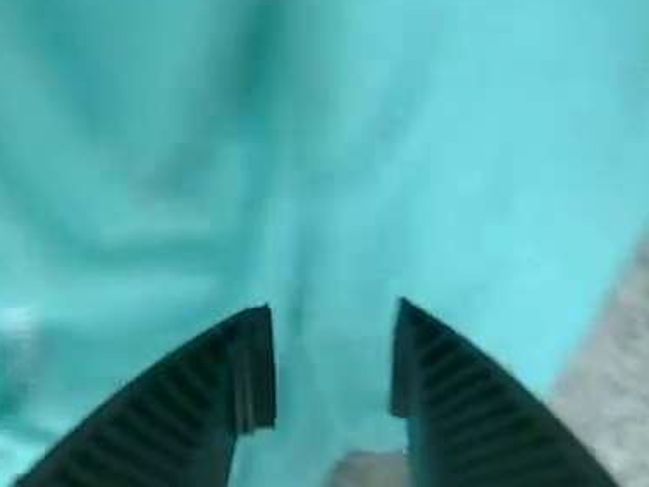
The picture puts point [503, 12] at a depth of 152 mm.
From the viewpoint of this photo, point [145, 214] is 171 mm away.
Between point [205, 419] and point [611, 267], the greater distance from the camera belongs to point [611, 267].
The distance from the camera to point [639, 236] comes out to 175 mm.
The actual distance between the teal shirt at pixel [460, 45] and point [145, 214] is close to 76 mm.
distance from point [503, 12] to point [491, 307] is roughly 68 mm
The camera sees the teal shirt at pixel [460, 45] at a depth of 155 mm.
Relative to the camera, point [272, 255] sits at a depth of 176 mm.
